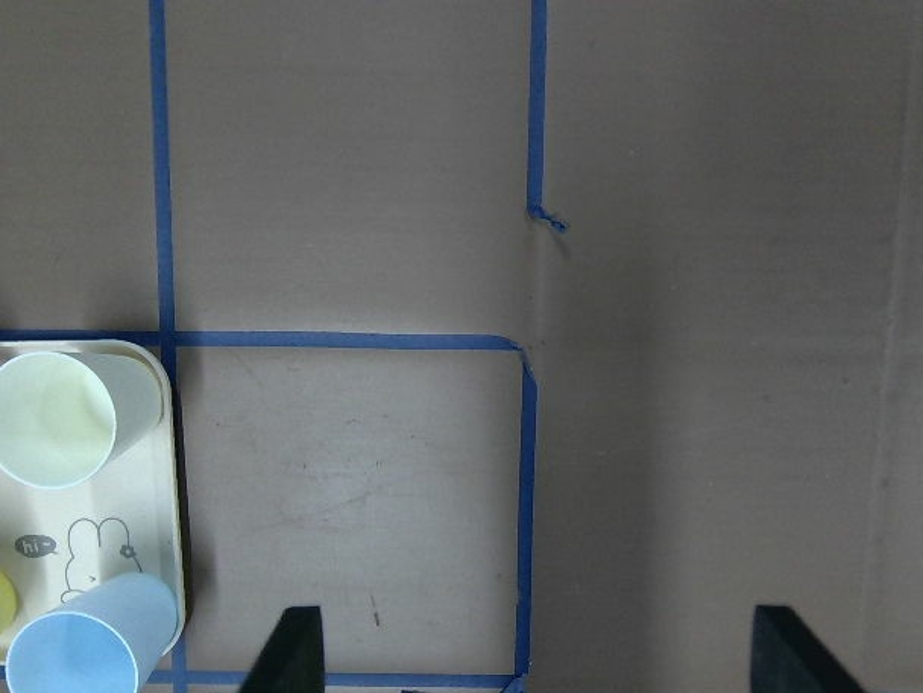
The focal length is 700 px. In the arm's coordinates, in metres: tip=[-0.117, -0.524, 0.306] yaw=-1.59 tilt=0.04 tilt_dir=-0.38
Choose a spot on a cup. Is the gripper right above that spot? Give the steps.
Cup: pixel (82, 660)
Spot straight below the gripper: (504, 419)
Error right in the image ≈ -0.278 m
Error up in the image ≈ -0.147 m
Image right, in the arm's axes = (cos(yaw), sin(yaw)) = (cos(-1.59), sin(-1.59)) = (-0.019, -1.000)
Image up, in the arm's axes = (-sin(yaw), cos(yaw)) = (1.000, -0.019)
Move = error right × image right + error up × image up = -0.278 × (-0.019, -1.000) + (-0.147) × (1.000, -0.019) = (-0.142, 0.281) m
Goal = tip + move = (-0.117, -0.524) + (-0.142, 0.281) = (-0.259, -0.243) m
Distance to move = √((-0.142)² + 0.281²) = 0.315 m
Lined up (within 0.02 m)? 0.315 ≥ 0.02, so no
